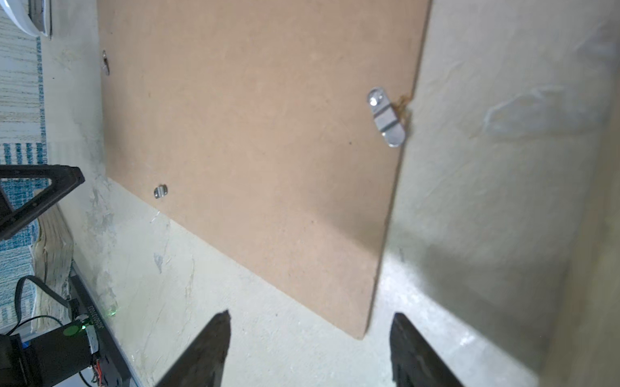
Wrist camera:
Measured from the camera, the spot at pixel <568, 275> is 3.2 in away.
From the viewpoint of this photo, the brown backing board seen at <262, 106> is 5.6 in away.
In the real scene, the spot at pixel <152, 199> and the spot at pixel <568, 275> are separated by 10.5 in, point to point.
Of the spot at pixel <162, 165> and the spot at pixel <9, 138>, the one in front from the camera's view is the spot at pixel <162, 165>.
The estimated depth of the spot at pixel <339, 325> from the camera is 5.4 in.
